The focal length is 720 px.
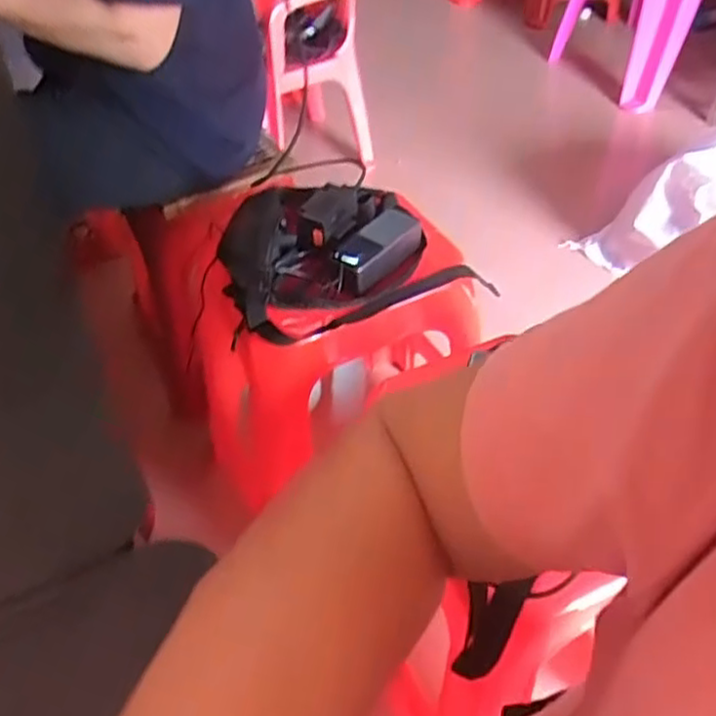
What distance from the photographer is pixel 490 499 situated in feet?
0.932

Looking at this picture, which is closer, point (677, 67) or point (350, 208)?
point (350, 208)

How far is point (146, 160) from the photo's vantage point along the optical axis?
101.9cm

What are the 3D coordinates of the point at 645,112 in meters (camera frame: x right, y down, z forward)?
(0.844, -0.721, 2.114)

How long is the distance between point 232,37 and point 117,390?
0.682m

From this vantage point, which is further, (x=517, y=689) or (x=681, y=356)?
(x=517, y=689)

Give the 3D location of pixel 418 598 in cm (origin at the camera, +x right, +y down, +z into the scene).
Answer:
(2.7, 10.5, 31.4)

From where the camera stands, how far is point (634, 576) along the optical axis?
0.252m

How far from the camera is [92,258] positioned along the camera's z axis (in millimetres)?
1516

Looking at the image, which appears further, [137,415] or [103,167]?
[137,415]

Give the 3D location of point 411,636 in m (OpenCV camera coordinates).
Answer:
(0.023, 0.118, 0.304)

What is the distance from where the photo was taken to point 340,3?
1.544 metres

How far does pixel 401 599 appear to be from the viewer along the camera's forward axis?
1.016 feet

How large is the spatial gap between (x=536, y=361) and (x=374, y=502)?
3.86 inches

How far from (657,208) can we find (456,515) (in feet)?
4.245

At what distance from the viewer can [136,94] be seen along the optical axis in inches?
35.21

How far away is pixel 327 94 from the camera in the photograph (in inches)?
69.76

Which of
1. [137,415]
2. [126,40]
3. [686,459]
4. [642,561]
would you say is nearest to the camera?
[686,459]

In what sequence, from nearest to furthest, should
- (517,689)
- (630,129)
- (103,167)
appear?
(517,689)
(103,167)
(630,129)

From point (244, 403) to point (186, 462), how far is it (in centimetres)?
39.5

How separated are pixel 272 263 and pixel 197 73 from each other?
0.273 metres

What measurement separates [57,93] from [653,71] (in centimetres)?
182.2

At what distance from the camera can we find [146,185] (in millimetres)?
1083
